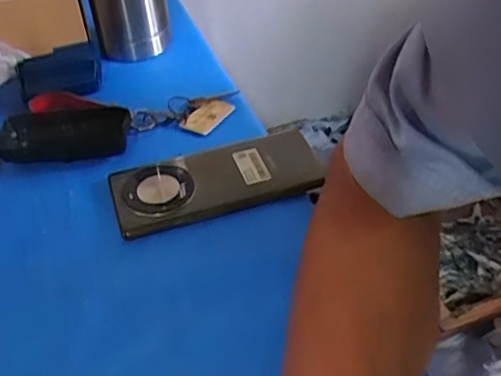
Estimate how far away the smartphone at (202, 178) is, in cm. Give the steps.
Edges: (114, 208), (318, 157)
True size across the line of sight: about 16.6 cm
Apparent size = sqrt((318 - 114)^2 + (208 - 157)^2) = 210 px
Focal length: about 580 px
Distance = focal length * true size / apparent size = 580 * 16.6 / 210 = 45.8 cm
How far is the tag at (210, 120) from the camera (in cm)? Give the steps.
Edges: (189, 132), (225, 101)
True size across the line of sight: about 4.3 cm
Apparent size = sqrt((225 - 189)^2 + (132 - 101)^2) = 48 px
Distance = focal length * true size / apparent size = 580 * 4.3 / 48 = 52.0 cm
